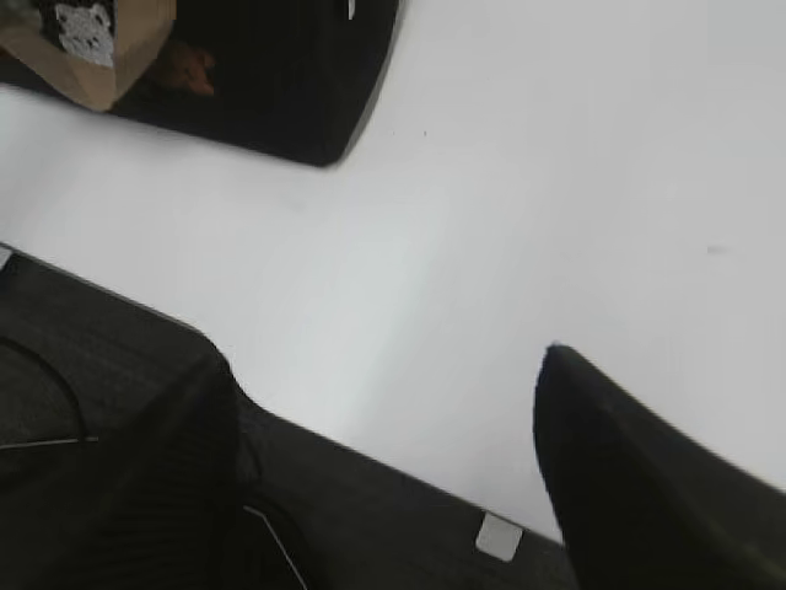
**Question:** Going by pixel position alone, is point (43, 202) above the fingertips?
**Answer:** yes

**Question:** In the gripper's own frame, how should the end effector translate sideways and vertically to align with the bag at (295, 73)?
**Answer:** 4 cm to the left, then 4 cm up

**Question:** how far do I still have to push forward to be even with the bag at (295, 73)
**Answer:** 20 cm

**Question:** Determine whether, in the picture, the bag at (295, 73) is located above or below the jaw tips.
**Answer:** above

